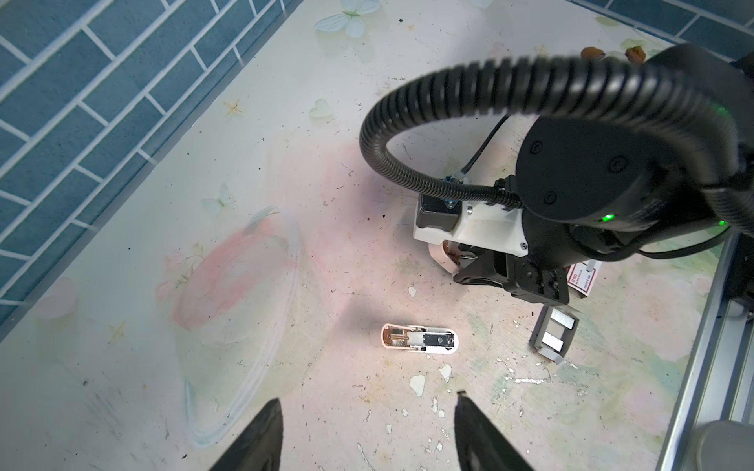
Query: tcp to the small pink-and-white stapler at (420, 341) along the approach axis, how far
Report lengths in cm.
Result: approximately 16 cm
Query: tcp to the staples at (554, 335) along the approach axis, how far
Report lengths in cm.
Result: approximately 17 cm
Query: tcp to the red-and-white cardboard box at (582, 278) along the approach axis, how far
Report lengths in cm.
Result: approximately 21 cm
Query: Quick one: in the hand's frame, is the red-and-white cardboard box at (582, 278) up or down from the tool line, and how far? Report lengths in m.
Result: down 0.08 m
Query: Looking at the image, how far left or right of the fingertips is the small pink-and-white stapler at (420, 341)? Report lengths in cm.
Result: right 6 cm
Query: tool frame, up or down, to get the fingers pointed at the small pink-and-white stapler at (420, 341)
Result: down
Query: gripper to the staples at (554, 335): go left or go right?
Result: right
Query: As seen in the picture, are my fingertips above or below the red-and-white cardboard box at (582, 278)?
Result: below
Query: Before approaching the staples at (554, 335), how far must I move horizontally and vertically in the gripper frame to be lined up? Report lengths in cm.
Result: right 22 cm, then down 13 cm
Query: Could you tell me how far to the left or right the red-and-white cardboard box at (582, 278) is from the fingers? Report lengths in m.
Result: right 0.26 m
